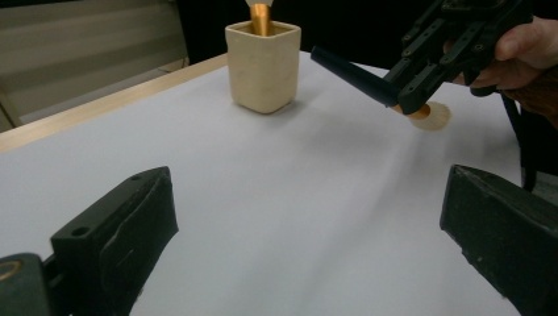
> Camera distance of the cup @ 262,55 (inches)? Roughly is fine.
~14 inches
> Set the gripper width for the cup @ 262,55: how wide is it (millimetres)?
~97 millimetres
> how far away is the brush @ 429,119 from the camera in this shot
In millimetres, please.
~259 millimetres
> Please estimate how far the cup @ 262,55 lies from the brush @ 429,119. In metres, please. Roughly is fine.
~0.21 metres
